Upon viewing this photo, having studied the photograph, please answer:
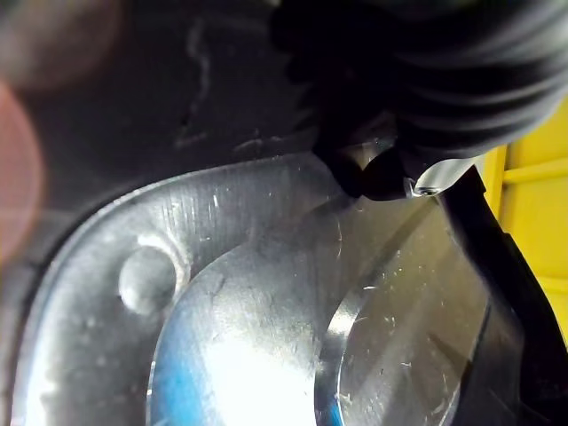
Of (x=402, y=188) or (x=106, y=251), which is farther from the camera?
(x=402, y=188)

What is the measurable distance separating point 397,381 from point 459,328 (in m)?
0.061

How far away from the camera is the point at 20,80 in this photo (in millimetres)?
45

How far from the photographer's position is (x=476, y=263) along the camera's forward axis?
0.727ft

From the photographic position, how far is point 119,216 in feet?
0.379

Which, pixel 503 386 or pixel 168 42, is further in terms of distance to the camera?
pixel 503 386

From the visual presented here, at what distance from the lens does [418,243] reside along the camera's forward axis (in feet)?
0.498

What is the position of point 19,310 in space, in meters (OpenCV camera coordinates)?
(-0.095, 0.031, 0.094)

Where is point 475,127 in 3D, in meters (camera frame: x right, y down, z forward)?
(0.041, -0.021, 0.058)

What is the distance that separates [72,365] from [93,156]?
74 mm

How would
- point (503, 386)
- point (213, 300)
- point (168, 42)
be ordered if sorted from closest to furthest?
point (168, 42), point (213, 300), point (503, 386)

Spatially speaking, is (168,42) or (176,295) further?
(176,295)

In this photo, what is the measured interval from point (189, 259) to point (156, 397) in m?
0.039

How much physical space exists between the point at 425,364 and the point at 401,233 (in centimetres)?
6.8

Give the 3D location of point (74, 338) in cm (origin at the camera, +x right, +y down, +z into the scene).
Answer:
(-8.2, 4.5, 10.3)

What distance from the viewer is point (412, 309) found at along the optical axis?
0.162 meters

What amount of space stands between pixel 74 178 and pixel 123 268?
4.4cm

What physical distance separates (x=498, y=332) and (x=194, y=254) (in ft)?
0.577

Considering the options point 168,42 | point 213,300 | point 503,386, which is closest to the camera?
point 168,42

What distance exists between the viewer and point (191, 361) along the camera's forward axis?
0.072 m

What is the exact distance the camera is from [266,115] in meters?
0.090

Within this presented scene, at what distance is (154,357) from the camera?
0.224 feet

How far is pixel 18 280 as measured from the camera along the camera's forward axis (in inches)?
3.65
